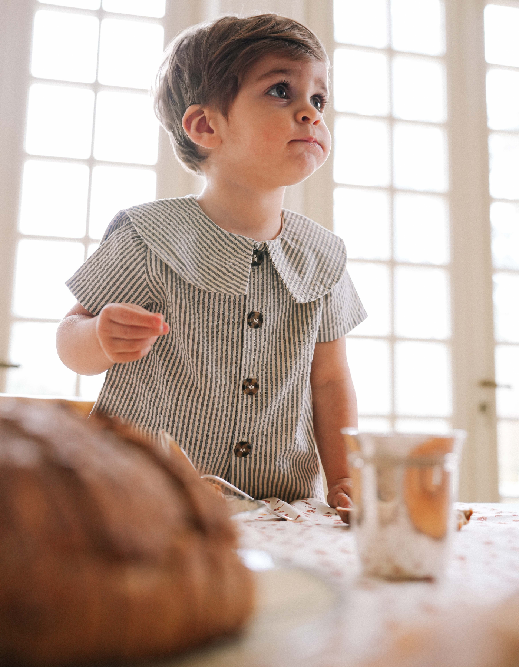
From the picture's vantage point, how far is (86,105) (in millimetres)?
2121

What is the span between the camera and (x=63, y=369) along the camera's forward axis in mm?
1994

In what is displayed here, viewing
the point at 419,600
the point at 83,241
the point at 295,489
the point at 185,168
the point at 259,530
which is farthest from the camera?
the point at 83,241

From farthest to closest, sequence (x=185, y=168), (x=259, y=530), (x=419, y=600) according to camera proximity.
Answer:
(x=185, y=168)
(x=259, y=530)
(x=419, y=600)

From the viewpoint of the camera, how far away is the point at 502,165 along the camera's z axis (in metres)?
2.43

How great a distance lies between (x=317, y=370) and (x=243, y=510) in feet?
1.65

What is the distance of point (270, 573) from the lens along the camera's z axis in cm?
23

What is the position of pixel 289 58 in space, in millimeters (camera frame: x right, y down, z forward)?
(46, -420, 900)

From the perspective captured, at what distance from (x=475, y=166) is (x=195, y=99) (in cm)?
170

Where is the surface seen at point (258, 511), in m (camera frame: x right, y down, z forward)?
(0.00, 0.13, 0.44)

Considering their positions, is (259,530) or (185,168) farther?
(185,168)

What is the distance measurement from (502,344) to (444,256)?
0.41 metres

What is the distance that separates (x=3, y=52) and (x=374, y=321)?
64.2 inches

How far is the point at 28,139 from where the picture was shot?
2057mm

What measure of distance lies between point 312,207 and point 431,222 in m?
0.52

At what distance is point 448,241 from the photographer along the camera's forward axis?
2.32 meters

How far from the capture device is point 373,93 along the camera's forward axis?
2346mm

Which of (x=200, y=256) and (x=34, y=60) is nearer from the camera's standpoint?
(x=200, y=256)

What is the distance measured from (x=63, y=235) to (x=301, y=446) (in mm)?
1497

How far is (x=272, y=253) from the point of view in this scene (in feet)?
2.85

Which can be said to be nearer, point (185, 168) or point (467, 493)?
point (185, 168)

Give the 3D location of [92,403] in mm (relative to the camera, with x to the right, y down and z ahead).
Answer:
(-418, 176, 1474)

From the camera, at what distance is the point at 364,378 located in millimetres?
2193
